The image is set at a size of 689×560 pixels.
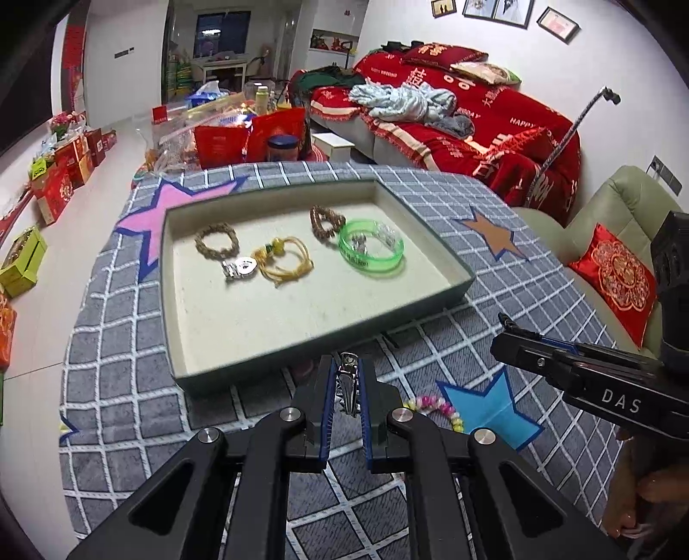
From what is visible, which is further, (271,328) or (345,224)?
(345,224)

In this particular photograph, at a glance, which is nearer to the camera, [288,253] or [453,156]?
[288,253]

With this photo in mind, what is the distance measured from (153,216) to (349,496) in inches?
15.14

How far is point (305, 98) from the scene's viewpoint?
1.99m

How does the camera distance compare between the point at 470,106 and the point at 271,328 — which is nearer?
the point at 271,328

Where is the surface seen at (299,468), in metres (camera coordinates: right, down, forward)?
(-0.014, 0.052, 0.066)

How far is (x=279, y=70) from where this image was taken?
3.78 meters

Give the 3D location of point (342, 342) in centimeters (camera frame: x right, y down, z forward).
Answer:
(-0.4, 3.7, 20.5)

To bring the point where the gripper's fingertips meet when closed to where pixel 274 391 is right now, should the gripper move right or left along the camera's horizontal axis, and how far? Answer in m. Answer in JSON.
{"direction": "left", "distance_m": 0.053}

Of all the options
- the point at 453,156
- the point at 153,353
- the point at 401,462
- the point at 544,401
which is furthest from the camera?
the point at 453,156

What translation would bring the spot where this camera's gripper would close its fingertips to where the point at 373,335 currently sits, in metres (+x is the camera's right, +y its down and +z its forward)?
(0.023, 0.000, 0.096)

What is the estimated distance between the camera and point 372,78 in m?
2.01

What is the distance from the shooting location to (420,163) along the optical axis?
1154 millimetres

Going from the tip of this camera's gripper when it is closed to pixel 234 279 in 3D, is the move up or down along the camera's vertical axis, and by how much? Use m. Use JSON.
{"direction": "up", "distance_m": 0.050}

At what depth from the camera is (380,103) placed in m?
1.31

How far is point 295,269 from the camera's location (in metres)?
0.26

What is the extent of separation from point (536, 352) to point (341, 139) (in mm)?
1856

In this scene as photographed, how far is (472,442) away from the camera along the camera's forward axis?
6.4 cm

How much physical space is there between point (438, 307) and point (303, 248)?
0.485 feet

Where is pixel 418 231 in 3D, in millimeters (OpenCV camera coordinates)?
(89, -80, 319)

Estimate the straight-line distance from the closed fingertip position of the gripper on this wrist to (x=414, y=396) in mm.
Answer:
99

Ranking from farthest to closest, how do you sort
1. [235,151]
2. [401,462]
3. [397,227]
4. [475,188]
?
[235,151] → [475,188] → [397,227] → [401,462]

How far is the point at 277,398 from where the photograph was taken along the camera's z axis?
0.18m

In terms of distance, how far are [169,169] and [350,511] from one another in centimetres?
86.7

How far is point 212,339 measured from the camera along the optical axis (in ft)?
0.64

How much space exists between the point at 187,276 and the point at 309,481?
213 mm

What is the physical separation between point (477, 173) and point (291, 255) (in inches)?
37.20
